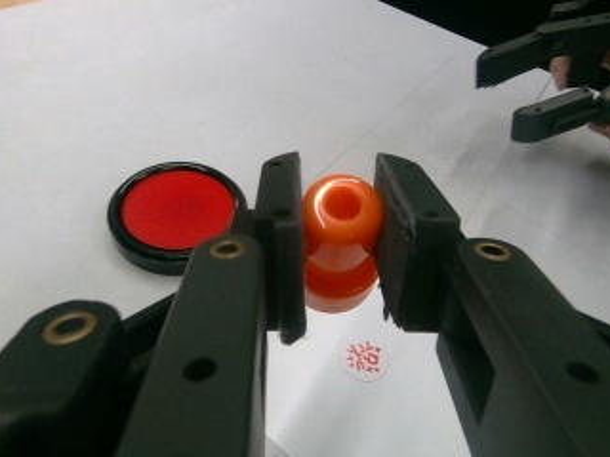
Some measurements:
what is distance of the orange knob-shaped stamp at [342, 237] to the camera
=> Approx. 0.099 metres.
How far from the orange knob-shaped stamp at [342, 237] is the spot at [391, 419]?
=> Approx. 0.110 metres.
Give me the direct distance from the spot at [105, 105] to the spot at [549, 103].
=> Approx. 0.270 metres.
Which is nearest the camera out of the spot at [391, 419] and the spot at [105, 105]?
=> The spot at [391, 419].
Am I right that the spot at [136, 58] is closer to the camera than the spot at [462, 301], or not?
=> No.
Judging from the image, how far is the spot at [387, 353] from the spot at [136, 58]?
=> Approx. 0.281 metres.
Any idea how far the spot at [429, 244] is from the spot at [462, 301]?
=> Approx. 0.013 metres.
Is the spot at [549, 103] out past 0.1 metres from the camera?
=> Yes.
